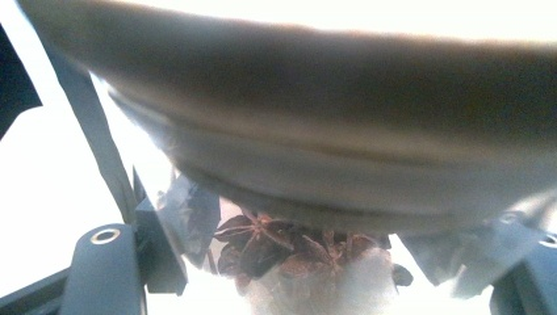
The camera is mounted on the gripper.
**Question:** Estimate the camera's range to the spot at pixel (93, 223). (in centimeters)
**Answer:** 23.4 cm

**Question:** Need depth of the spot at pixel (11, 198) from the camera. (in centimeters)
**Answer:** 25.8 cm

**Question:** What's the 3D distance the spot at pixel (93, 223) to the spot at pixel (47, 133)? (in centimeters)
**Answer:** 20.0 cm

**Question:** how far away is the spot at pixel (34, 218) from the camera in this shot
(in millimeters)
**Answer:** 239 mm

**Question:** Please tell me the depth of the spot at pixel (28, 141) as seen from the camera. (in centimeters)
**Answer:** 33.8 cm

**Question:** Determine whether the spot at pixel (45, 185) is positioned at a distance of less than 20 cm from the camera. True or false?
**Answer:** false

